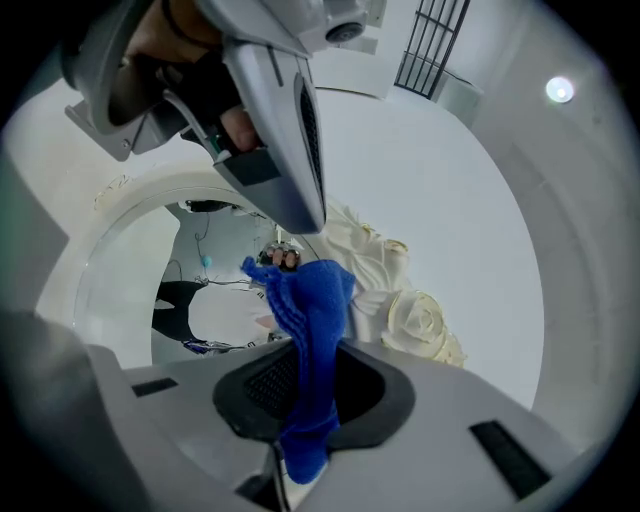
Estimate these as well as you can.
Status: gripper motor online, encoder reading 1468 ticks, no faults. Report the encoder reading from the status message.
The encoder reading is 1468 ticks.
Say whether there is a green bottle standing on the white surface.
No, there is no green bottle on the white surface.
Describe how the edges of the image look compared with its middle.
The corners fade to black and the view is curved, as with a fisheye lens.
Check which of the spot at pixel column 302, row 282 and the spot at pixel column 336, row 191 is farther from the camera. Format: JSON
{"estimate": "spot at pixel column 336, row 191"}
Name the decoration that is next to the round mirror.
a cream-colored sculpted rose
